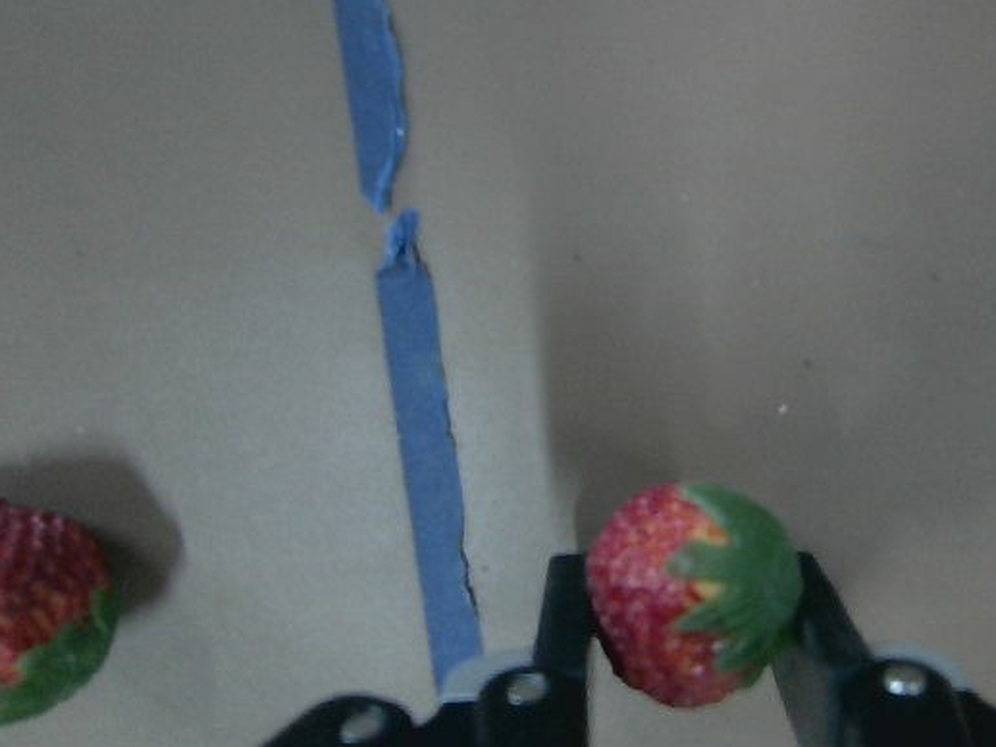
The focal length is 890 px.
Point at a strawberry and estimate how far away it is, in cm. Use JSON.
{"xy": [692, 565], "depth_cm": 13.5}
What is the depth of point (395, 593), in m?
0.16
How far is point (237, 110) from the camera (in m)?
0.14
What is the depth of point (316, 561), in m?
0.16
